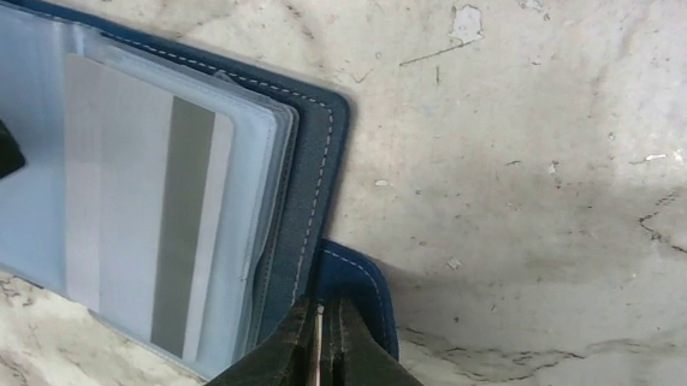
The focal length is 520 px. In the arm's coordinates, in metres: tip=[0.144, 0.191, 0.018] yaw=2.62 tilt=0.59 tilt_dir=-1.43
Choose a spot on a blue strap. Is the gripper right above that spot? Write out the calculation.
Blue strap: pixel (357, 289)
Where the gripper would land: (334, 294)
Gap right in the image ≈ 0.008 m
Gap up in the image ≈ 0.004 m
Image right, in the arm's axes = (cos(yaw), sin(yaw)) = (cos(2.62), sin(2.62)) = (-0.867, 0.498)
Image up, in the arm's axes = (-sin(yaw), cos(yaw)) = (-0.498, -0.867)
Move = gap right · image right + gap up · image up = 0.008 · (-0.867, 0.498) + 0.004 · (-0.498, -0.867) = (-0.009, 0.001) m
Target = tip + move = (0.144, 0.191) + (-0.009, 0.001) = (0.135, 0.192) m
Length of the move = √((-0.009)² + 0.001²) = 0.009 m
Lined up (within 0.02 m)? 0.009 < 0.02, so yes
